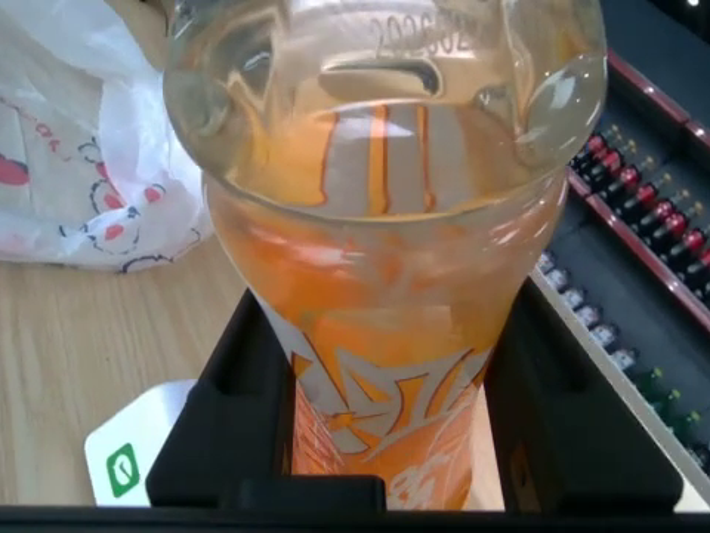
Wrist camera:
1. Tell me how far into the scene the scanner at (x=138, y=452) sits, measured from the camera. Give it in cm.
17.3
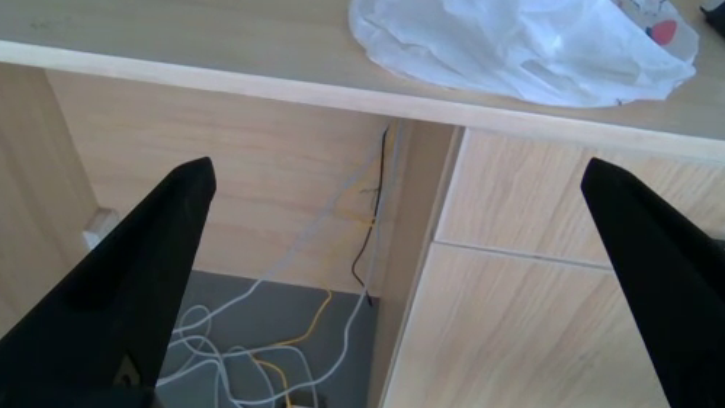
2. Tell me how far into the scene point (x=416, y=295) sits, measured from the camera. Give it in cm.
50.1
